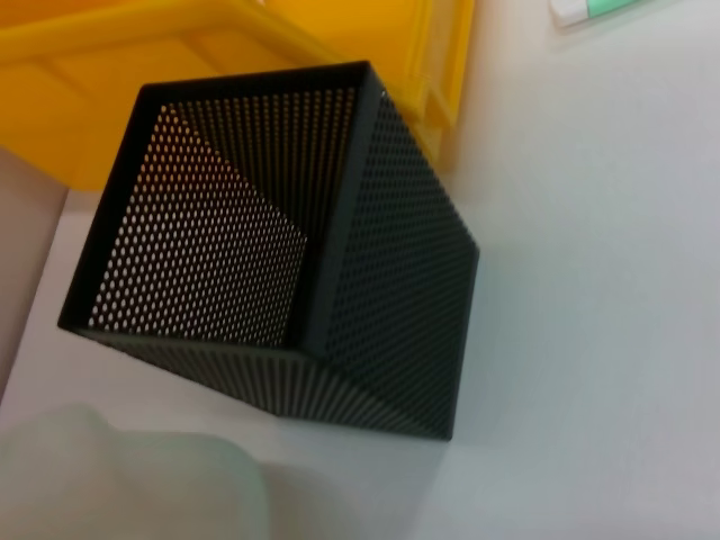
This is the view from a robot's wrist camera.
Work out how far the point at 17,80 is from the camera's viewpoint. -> About 0.245 m from the camera.
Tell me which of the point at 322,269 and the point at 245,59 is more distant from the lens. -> The point at 245,59 is farther.
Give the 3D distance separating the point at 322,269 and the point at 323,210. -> Roughly 0.099 m in a straight line.
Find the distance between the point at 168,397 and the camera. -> It's 0.286 m away.
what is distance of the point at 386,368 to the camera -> 0.176 m or so.
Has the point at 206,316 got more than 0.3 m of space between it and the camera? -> no
